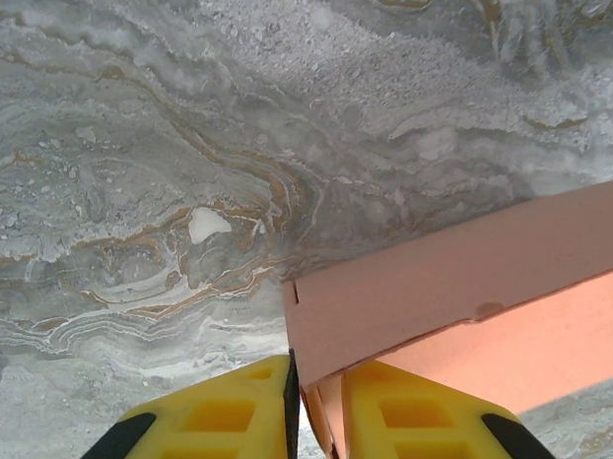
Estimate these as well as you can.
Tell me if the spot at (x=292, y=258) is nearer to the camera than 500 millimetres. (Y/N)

Y

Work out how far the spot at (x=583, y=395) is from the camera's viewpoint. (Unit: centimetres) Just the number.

22.5

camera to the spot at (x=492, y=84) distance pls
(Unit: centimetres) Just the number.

21.7

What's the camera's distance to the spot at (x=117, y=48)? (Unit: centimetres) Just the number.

19.9

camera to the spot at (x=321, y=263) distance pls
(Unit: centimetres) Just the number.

21.1

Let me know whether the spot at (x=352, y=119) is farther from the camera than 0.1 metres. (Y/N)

Y

